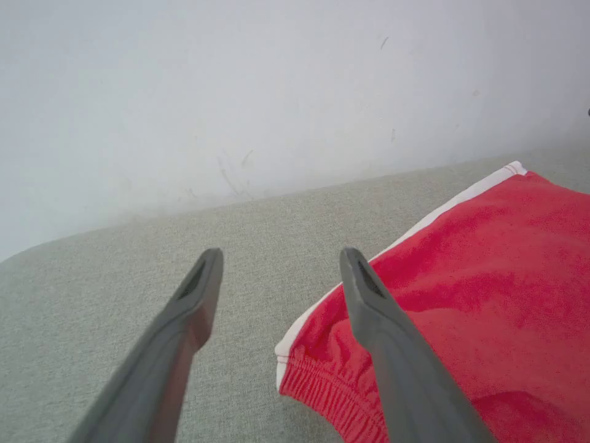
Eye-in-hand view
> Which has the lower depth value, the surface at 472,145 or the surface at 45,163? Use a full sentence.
From the camera's viewpoint, the closer of the surface at 472,145 and the surface at 45,163 is the surface at 45,163.
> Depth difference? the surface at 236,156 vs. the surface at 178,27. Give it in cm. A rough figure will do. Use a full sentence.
Depth-wise, the surface at 236,156 exceeds the surface at 178,27 by 12 cm.
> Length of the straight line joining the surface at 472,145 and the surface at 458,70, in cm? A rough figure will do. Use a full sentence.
Going straight from the surface at 472,145 to the surface at 458,70 covers 14 cm.
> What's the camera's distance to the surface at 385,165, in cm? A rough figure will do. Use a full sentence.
From the viewpoint of this photo, the surface at 385,165 is 49 cm away.
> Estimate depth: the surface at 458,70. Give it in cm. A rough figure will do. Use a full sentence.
The depth of the surface at 458,70 is 40 cm.
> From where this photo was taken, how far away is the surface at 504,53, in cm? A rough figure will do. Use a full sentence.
Along the camera's viewing axis, the surface at 504,53 is 40 cm out.
